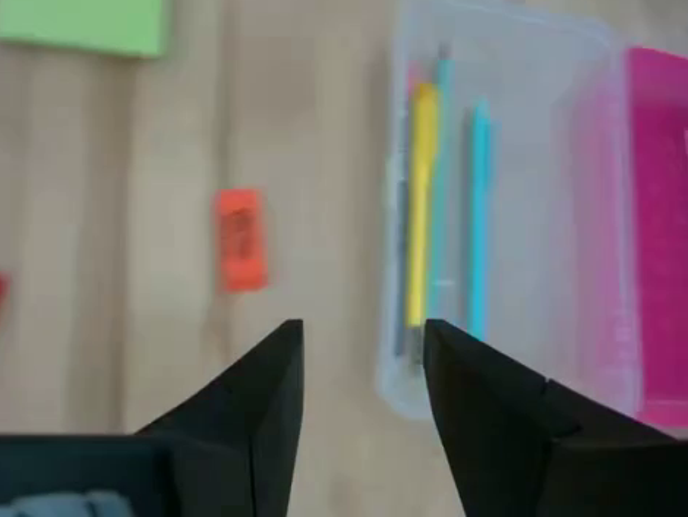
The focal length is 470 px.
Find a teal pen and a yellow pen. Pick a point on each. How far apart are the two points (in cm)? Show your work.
Teal pen: pixel (442, 68), depth ≈ 27.7 cm
Yellow pen: pixel (426, 93), depth ≈ 26.4 cm
Offset across the image ≈ 2.3 cm
Depth offset = 27.7 - 26.4 = 1.3 cm
Straight-line distance = √(offset across the image² + depth offset²) = √(2.3² + 1.3²) = 2.6 cm
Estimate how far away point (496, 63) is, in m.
0.288
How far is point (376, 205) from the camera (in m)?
0.260
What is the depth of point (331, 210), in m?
0.254
